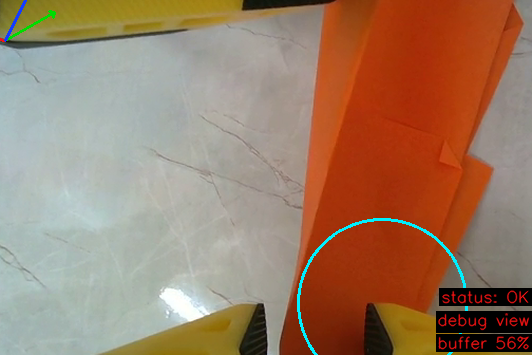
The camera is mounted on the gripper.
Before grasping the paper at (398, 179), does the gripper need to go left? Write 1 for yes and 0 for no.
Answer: 0
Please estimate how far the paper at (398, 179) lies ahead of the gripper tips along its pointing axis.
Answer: 2.1 cm
